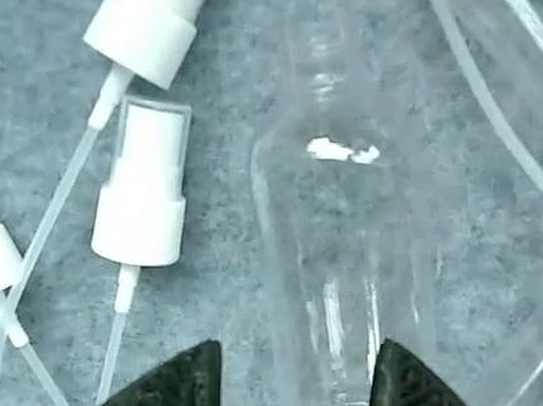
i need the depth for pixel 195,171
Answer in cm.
I'd say 16.7 cm.

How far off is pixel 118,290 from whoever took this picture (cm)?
Close to 17.5 cm.

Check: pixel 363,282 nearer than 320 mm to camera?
Yes.

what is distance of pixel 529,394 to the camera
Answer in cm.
It's roughly 17.2 cm from the lens.

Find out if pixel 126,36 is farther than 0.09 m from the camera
Yes.

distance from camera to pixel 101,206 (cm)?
15.3 cm.

